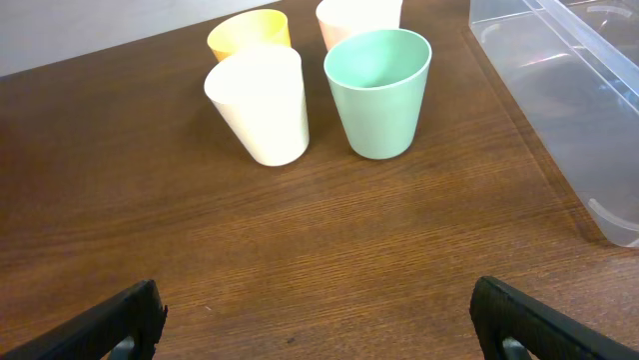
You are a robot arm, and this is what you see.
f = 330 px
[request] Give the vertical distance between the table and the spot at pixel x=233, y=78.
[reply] 74 millimetres.
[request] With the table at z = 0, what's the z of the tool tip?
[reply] 121 millimetres.
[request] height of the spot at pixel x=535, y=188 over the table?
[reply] 0 millimetres.
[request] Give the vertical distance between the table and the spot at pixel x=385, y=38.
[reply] 79 millimetres.
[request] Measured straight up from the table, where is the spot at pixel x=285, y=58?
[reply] 79 millimetres.
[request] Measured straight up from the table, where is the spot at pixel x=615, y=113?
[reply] 75 millimetres.
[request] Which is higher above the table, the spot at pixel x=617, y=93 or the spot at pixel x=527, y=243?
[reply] The spot at pixel x=617, y=93.
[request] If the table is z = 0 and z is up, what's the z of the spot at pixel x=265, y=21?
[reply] 77 millimetres.
